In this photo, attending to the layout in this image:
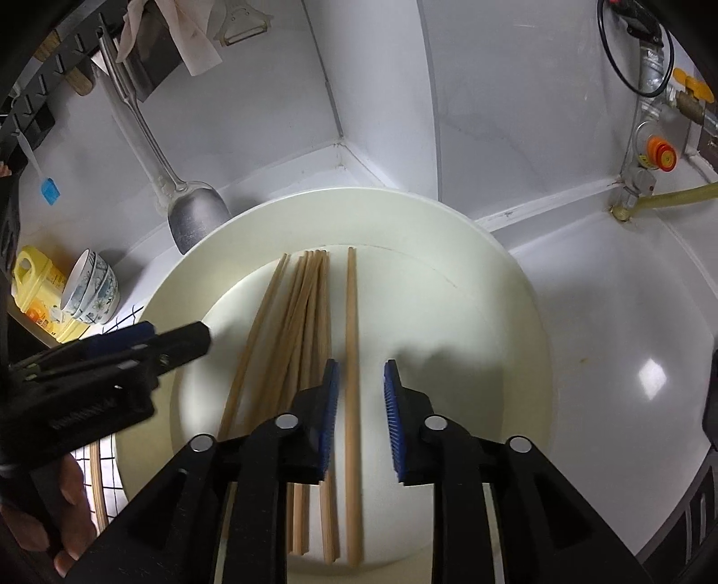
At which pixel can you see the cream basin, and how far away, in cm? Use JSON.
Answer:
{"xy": [516, 315], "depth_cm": 13.6}

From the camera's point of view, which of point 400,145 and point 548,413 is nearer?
point 548,413

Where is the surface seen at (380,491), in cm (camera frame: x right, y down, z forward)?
(1.1, 10.7, 13.4)

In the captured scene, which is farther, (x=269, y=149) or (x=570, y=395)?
(x=269, y=149)

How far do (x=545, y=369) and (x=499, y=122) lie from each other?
16.1 cm

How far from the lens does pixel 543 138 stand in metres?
0.158

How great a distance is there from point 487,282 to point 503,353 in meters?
0.045

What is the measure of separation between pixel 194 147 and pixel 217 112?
0.201ft

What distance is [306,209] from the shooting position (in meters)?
0.219

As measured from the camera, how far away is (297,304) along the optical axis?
213 mm

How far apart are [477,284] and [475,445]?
127 mm

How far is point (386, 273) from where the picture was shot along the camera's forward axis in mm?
216

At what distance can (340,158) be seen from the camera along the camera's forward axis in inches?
14.88

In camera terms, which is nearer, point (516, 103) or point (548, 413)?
point (548, 413)

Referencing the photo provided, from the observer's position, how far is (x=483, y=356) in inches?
6.46

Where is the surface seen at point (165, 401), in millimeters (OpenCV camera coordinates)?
(-167, 81, 182)

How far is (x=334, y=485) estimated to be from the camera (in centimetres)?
13.9

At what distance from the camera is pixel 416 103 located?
0.466 ft
